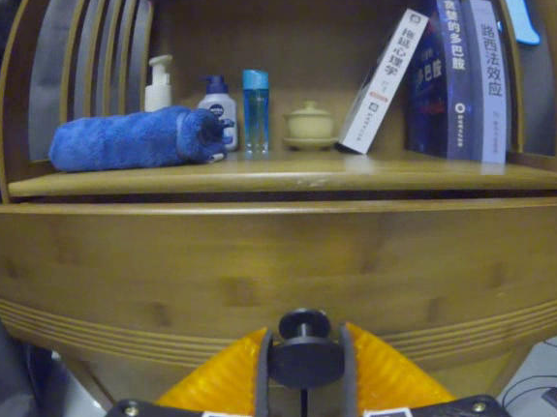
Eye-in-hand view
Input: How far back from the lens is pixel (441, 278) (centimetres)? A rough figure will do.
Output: 15
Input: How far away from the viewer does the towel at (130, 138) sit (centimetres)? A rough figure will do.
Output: 26
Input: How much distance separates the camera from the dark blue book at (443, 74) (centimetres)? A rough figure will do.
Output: 32
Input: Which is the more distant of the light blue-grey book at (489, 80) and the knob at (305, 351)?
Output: light blue-grey book
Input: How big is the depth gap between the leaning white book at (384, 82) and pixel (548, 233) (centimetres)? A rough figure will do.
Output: 22
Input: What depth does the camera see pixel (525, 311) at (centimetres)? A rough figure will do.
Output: 15
